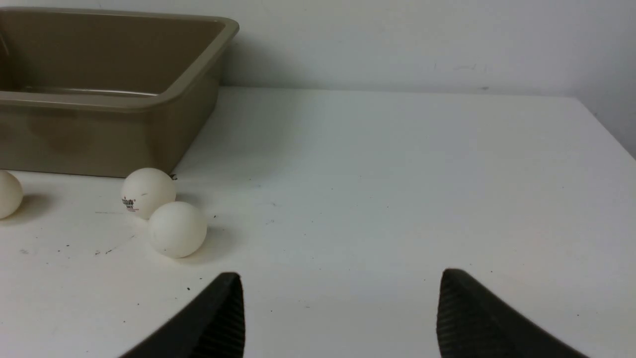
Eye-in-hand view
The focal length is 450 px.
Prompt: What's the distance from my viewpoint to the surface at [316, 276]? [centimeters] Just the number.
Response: 32.4

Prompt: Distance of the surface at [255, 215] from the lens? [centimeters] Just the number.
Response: 37.7

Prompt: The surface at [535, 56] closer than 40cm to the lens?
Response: No

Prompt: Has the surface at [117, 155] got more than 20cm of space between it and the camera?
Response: Yes

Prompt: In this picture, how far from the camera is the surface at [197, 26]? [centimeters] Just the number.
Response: 49.8

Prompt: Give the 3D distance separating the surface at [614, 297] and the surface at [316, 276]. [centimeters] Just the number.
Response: 21.1

